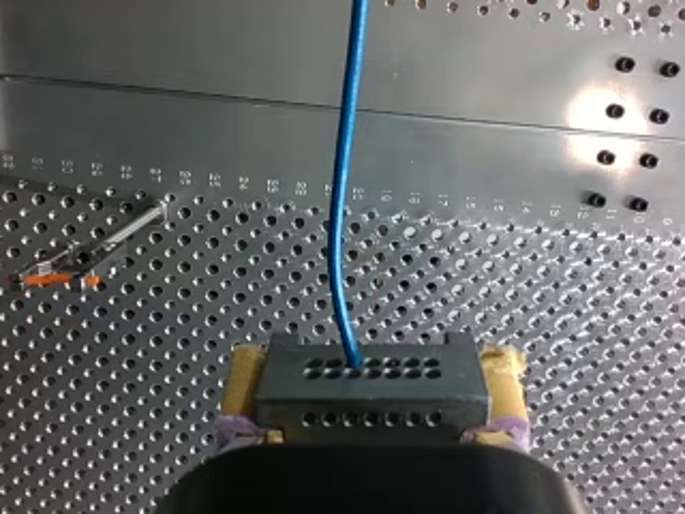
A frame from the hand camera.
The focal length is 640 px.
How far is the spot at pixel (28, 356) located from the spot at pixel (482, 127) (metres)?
0.37 m
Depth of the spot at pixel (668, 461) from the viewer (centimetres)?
51 cm
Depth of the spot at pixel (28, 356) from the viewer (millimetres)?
492 mm
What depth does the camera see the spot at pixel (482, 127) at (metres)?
0.44 m
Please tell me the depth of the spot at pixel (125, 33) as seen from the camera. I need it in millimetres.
427 mm
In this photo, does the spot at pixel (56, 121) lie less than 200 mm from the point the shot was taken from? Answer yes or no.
no
